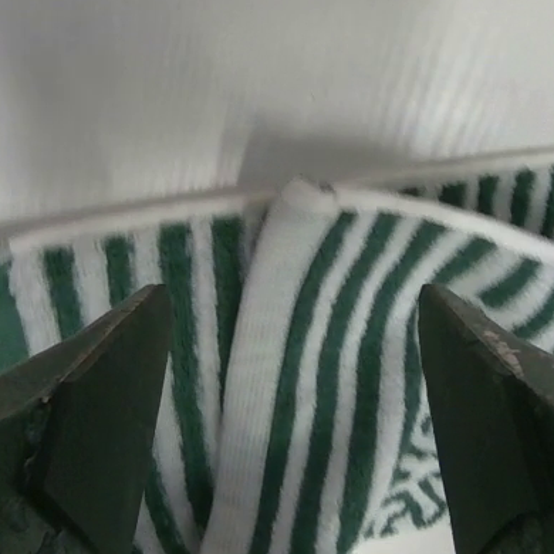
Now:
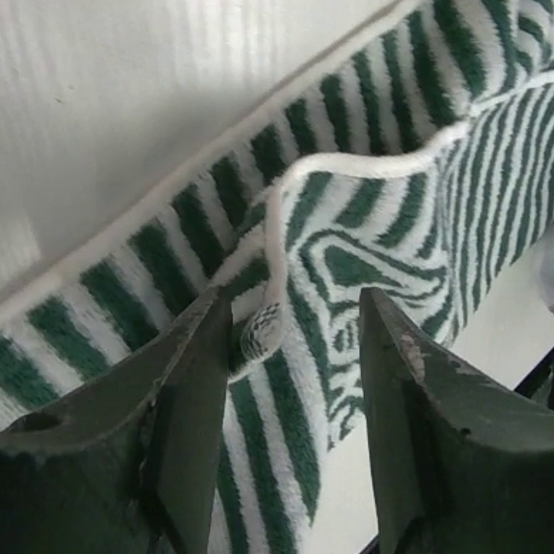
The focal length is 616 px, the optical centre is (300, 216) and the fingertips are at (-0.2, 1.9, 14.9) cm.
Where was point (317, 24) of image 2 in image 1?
[530, 127]
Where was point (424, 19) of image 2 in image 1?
out of view
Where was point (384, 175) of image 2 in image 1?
[542, 258]
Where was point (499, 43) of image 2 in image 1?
out of view
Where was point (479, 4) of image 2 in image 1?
out of view
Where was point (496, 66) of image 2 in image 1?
out of view
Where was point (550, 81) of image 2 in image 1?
out of view
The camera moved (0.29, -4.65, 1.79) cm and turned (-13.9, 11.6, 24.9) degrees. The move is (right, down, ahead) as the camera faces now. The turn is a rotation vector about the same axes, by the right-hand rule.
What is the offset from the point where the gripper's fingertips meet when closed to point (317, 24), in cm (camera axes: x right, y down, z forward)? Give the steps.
Match in image 1: (530, 127)
Lens distortion: small
With the camera's turn undone = (530, 127) rotated by (13.9, -11.6, -24.9) degrees = (320, -90)
Disparity in y = -90 - 24 = -114 px
Pixels from centre = -90 - 216 = -306 px
Depth = (focal length * move down - pixels from centre * move ahead) / disparity = (616 * (-4.65) - (-306) * 1.79) / (-114) = (-2864.4 - (-547.74)) / (-114) = -2316.66 / (-114) = 20.3 cm
Right of the camera = (x - centre x) * depth / focal length = (317 - 300) * 20.3 / 616 = 0.6 cm
Down from the camera = (y - centre y) * depth / focal length = (24 - 216) * 20.3 / 616 = -6.3 cm
From the fingertips = (right, down, depth) - fingertips = (0.6, -6.3, 20.3) - (-0.2, 1.9, 14.9) = (0.8, -8.2, 5.4) cm
Is that point where the fingertips would close? no
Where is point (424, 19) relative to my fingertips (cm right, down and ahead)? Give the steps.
Match in image 1: out of view, so can't triangulate
Depth: about 22.9 cm
Right of the camera = (x - centre x) * depth / focal length = (424 - 300) * 22.9 / 616 = 4.6 cm
Down from the camera = (y - centre y) * depth / focal length = (19 - 216) * 22.9 / 616 = -7.3 cm
From the fingertips = (right, down, depth) - fingertips = (4.6, -7.3, 22.9) - (-0.2, 1.9, 14.9) = (4.8, -9.2, 8.0) cm
Is that point where the fingertips would close? no
